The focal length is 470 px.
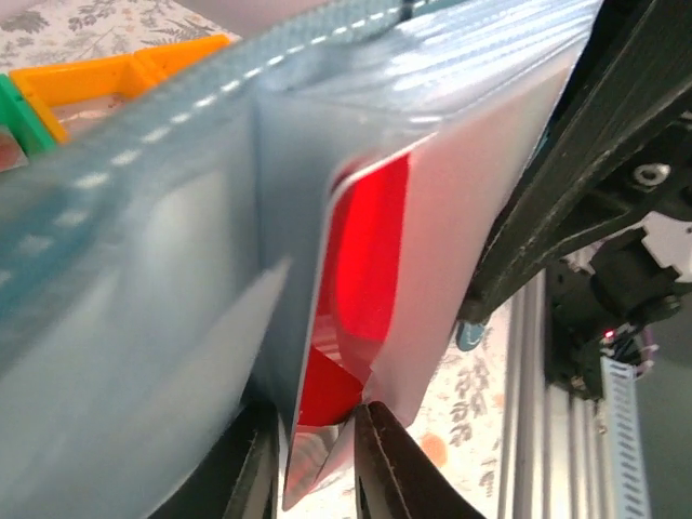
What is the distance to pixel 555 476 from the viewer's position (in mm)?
465

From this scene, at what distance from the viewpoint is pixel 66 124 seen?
0.42 metres

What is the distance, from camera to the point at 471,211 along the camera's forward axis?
0.281 feet

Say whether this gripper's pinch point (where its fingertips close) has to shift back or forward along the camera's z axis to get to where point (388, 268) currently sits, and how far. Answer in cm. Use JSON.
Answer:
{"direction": "back", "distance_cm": 1.7}

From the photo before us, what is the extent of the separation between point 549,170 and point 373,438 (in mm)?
59

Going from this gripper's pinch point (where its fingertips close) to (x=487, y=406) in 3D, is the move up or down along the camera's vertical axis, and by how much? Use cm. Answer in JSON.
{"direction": "down", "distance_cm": 11.3}

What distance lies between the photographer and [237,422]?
0.256 feet

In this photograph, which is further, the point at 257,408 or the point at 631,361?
the point at 631,361

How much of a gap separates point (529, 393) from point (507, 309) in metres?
0.10

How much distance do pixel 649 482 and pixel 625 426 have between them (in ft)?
0.18

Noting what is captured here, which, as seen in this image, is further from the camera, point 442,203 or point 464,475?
point 464,475

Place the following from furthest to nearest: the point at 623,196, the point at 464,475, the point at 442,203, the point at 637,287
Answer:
the point at 637,287 > the point at 464,475 > the point at 623,196 > the point at 442,203

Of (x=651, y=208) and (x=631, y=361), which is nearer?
(x=651, y=208)

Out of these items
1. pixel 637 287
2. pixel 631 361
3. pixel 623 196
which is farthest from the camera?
pixel 631 361

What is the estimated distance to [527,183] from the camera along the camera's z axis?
93 millimetres

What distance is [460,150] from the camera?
76 mm

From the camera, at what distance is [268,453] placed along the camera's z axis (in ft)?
0.25

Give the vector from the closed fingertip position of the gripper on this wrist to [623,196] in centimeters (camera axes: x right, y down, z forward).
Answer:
(7.4, -5.0, 2.6)

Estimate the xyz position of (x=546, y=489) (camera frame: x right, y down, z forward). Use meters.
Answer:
(0.187, 0.216, 0.453)

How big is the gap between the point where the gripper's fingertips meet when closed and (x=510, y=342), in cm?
49.3

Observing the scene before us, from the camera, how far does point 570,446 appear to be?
49.1cm

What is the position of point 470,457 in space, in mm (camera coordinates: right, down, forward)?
(114, 183, 442)

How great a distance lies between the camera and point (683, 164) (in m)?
0.12

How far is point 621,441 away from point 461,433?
197mm

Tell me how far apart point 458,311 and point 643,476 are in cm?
53.9

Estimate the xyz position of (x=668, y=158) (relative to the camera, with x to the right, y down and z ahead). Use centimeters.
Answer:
(7.5, -2.4, 11.5)

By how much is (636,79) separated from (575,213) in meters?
0.04
